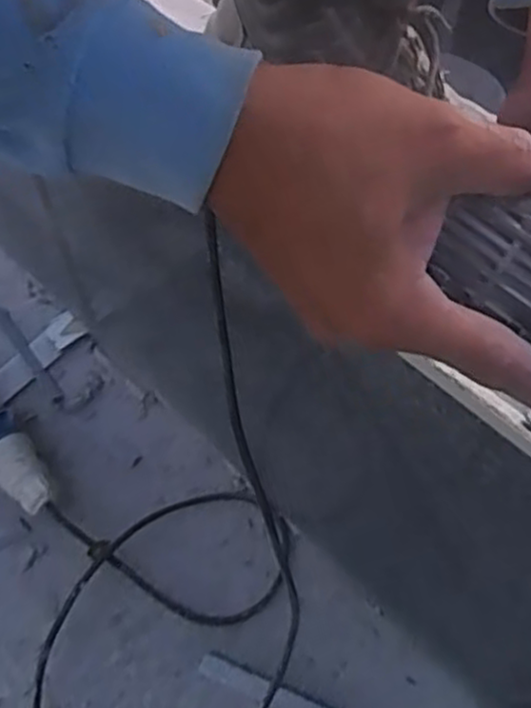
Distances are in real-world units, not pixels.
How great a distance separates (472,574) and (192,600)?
1.104 feet

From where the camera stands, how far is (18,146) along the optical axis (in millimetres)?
239

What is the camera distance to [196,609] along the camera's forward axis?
2.496ft

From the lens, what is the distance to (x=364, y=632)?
74.3 centimetres

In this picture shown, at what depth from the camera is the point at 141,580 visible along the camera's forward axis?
76.8 centimetres

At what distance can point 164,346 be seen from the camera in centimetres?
89.8

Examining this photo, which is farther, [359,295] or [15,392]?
[15,392]

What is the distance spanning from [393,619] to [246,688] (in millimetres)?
143

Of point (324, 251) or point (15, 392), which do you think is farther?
point (15, 392)

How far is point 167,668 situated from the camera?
2.429ft

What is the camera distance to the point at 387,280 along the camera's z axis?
8.50 inches

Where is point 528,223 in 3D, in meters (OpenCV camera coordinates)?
(0.087, -0.043, 0.231)

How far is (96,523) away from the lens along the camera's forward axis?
80.1cm

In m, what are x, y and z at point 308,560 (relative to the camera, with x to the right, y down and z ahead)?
(0.047, 0.197, 0.774)

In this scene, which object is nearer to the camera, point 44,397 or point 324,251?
point 324,251

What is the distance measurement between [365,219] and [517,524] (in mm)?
267

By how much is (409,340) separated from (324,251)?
0.127ft

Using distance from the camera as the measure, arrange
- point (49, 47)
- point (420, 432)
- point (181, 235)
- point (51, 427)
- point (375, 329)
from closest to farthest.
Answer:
1. point (49, 47)
2. point (375, 329)
3. point (420, 432)
4. point (51, 427)
5. point (181, 235)

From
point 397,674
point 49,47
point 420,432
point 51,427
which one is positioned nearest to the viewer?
point 49,47

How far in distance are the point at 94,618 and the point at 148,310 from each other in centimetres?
33.7

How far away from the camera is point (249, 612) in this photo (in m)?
0.755

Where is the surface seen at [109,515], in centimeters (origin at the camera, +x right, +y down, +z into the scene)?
(-15.1, 15.4, 80.7)

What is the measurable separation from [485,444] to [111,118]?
26.1cm
